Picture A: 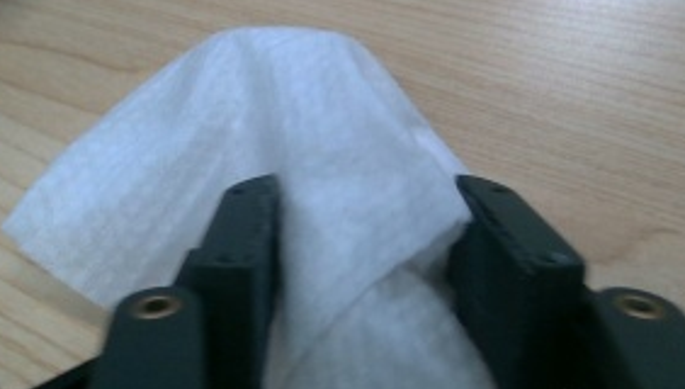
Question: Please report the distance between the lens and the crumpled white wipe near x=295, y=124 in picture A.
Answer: 102 millimetres

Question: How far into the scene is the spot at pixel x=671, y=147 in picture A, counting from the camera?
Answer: 128 millimetres

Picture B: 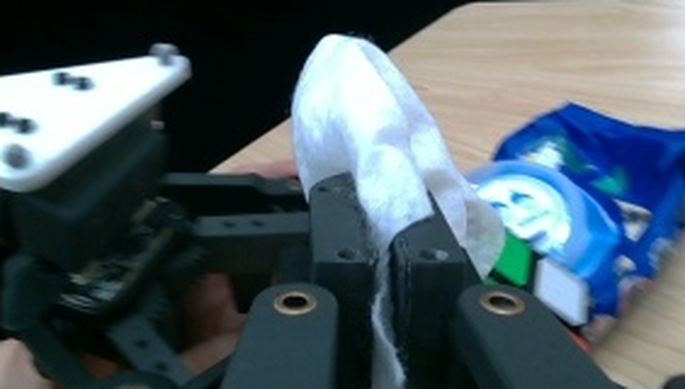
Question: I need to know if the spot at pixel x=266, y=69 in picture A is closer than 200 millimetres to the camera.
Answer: Yep

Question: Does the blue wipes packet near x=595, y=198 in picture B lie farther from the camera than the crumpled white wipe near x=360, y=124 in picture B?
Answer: Yep

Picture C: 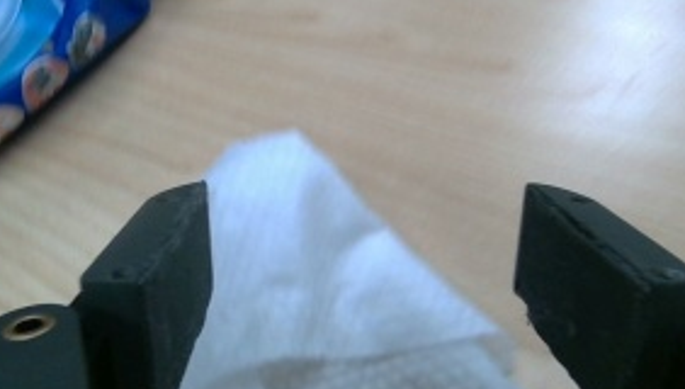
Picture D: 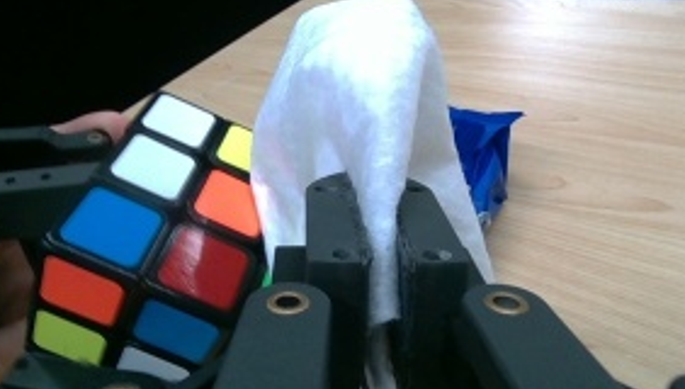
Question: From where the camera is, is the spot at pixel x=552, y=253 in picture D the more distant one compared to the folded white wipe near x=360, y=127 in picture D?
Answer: Yep

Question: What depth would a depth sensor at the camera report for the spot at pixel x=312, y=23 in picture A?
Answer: 152 millimetres

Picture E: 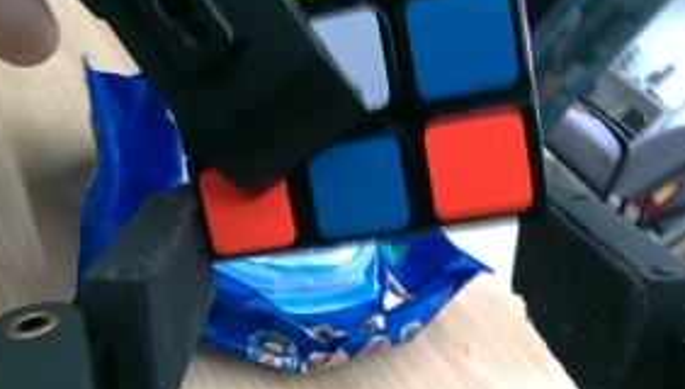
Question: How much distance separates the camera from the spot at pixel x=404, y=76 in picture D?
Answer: 99 millimetres

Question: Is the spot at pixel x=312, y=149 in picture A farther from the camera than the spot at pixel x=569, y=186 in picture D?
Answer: Nope

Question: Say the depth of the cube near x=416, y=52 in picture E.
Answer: 85 millimetres

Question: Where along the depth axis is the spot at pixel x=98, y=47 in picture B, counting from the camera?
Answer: 875 millimetres

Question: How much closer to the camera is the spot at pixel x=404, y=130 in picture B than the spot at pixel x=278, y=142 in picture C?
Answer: 85 millimetres

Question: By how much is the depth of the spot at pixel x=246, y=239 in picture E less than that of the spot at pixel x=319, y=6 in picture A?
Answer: 58 millimetres

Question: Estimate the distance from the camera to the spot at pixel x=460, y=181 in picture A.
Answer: 95 millimetres

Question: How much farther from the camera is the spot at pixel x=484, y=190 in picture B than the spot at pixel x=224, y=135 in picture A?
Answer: 186 millimetres

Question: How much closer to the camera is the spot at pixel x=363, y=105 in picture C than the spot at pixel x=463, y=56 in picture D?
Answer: 243 millimetres

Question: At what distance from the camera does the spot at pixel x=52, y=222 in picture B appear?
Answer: 128 millimetres

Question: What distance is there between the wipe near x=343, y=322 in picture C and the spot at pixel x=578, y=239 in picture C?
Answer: 79 millimetres

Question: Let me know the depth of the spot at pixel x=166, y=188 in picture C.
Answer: 178 millimetres

